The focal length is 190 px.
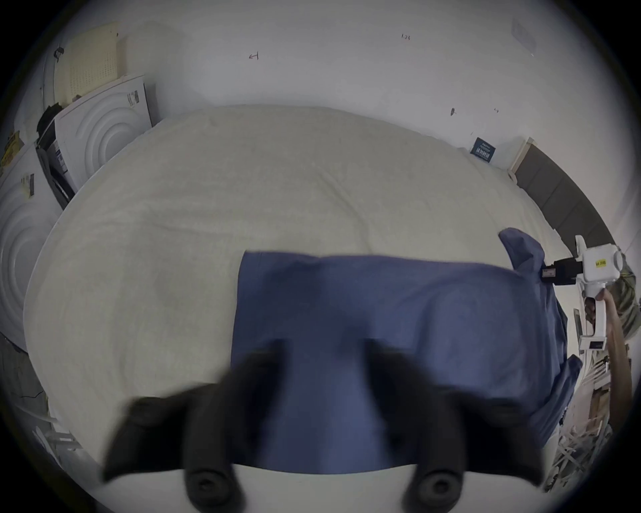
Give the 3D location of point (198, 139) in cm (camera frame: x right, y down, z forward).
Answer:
(-31.2, -30.0, 36.0)

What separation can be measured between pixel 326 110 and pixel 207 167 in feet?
1.999

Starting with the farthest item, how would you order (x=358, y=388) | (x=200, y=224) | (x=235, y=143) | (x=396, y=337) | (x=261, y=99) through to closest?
(x=261, y=99), (x=235, y=143), (x=200, y=224), (x=396, y=337), (x=358, y=388)

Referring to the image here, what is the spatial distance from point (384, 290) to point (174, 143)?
60.0cm

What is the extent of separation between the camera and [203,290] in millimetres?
166

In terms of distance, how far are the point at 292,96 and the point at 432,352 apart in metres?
1.017

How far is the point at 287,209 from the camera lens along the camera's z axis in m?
0.239

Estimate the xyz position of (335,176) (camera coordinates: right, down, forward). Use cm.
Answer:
(2.3, -13.2, 29.6)

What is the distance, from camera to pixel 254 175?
0.276m

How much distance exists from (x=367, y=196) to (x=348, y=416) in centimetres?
27.5

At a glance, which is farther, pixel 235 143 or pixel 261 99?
pixel 261 99

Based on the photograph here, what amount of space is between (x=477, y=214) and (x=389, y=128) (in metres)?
0.490

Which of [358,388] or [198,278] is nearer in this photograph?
[358,388]

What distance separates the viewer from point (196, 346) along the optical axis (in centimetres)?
13.6

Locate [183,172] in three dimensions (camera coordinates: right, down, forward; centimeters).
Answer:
(-25.5, -15.8, 27.1)

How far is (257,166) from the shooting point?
0.953 ft

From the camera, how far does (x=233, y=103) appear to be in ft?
2.221

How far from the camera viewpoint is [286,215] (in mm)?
232

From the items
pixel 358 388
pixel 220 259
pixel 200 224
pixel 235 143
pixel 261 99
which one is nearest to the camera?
pixel 358 388

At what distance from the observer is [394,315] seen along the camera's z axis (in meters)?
0.176

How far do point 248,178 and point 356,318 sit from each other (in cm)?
25.1

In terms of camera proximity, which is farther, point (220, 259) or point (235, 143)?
point (235, 143)

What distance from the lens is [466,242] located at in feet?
0.852
